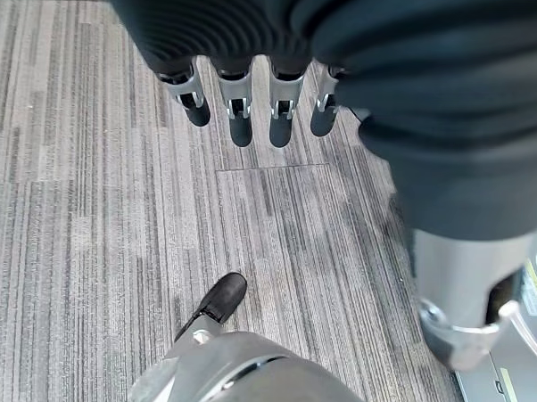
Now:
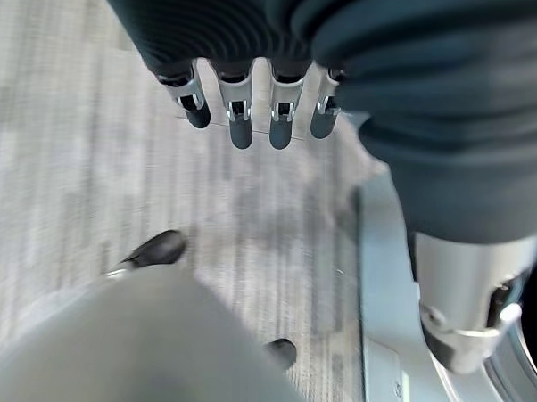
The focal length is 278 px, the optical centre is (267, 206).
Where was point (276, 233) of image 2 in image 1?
[327, 255]
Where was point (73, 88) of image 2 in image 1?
[126, 168]
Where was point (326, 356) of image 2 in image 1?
[411, 371]
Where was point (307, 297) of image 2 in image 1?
[375, 313]
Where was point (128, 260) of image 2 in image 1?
[199, 310]
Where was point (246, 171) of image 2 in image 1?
[285, 203]
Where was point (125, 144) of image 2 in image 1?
[177, 205]
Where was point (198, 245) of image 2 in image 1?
[258, 283]
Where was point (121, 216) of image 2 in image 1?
[186, 269]
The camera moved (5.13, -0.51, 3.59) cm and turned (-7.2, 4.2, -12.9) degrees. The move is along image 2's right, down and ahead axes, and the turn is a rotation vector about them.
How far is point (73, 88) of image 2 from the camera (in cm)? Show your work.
Same point in image 1: (126, 168)
Lens distortion: small
Corrected for the turn = (126, 168) rotated by (7.2, -4.2, 12.9) degrees = (111, 94)
Shift in x = 111 - 73 = 38 px
Pixels from centre = 111 - 267 = -156 px
Depth = (focal length × move right - pixels from centre × move ahead) / shift = (278 × 5.13 - (-156) × 3.59) / 38 = (1426.14 - (-560.04)) / 38 = 1986.18 / 38 = 52.3 cm
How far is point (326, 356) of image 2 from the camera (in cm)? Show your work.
Same point in image 1: (411, 371)
Lens distortion: small
Corrected for the turn = (411, 371) rotated by (7.2, -4.2, 12.9) degrees = (345, 346)
Shift in x = 345 - 326 = 19 px
Pixels from centre = 345 - 267 = 78 px
Depth = (focal length × move right - pixels from centre × move ahead) / shift = (278 × 5.13 - 78 × 3.59) / 19 = (1426.14 - 280.02) / 19 = 1146.12 / 19 = 60.3 cm
